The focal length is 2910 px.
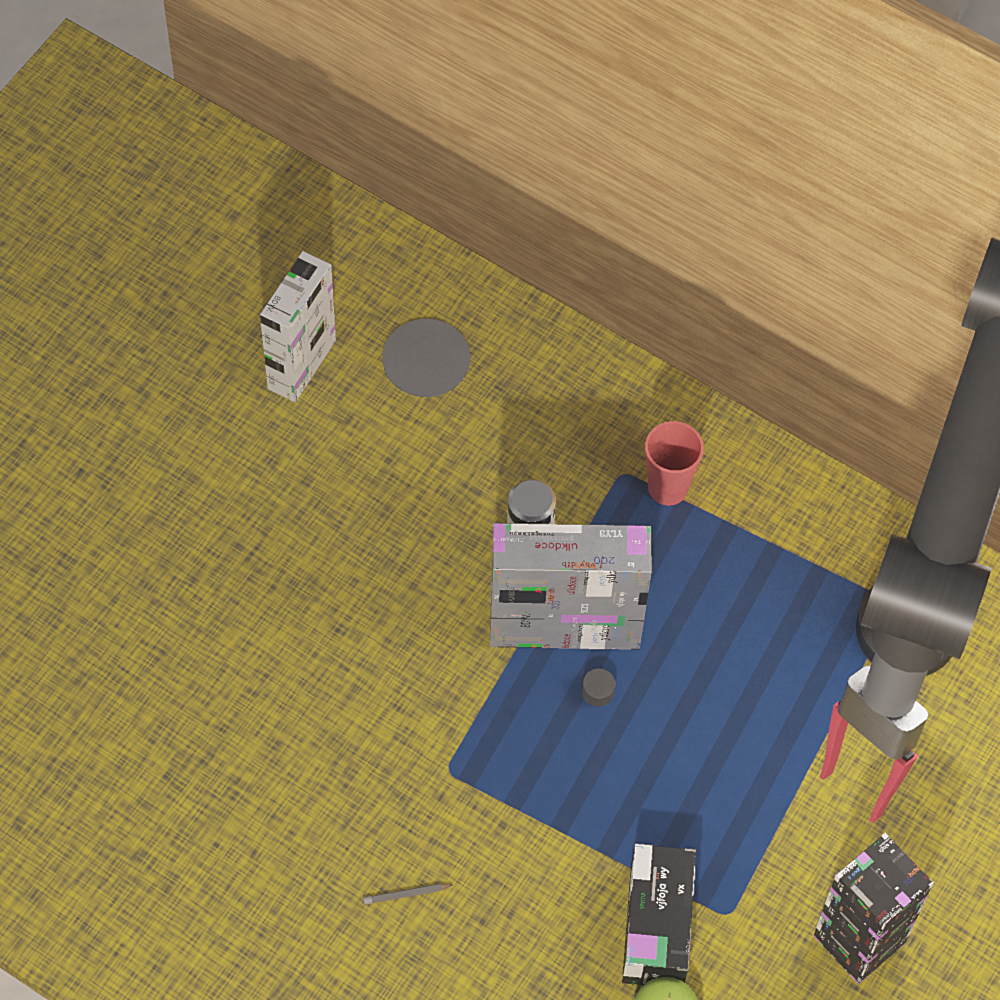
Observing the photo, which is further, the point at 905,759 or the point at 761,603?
the point at 761,603

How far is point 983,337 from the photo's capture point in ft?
8.944

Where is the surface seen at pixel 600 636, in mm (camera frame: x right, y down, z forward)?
(112, 153, 3258)

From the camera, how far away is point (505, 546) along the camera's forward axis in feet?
10.223

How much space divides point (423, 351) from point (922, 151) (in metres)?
0.651

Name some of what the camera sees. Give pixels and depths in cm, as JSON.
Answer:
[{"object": "box", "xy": [872, 908], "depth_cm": 295.0}]

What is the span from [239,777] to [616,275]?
93.8cm

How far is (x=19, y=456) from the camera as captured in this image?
3.386 m

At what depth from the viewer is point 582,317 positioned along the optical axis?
3.484m

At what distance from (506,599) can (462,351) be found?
0.405m

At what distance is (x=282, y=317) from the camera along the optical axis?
128.89 inches

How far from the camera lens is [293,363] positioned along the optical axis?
3.345m

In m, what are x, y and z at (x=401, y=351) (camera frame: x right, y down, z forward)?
(-0.117, -0.176, 3.454)

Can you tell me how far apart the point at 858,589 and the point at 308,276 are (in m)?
0.722

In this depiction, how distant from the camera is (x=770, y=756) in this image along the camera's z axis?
3235mm

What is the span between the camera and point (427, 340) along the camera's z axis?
3.461m
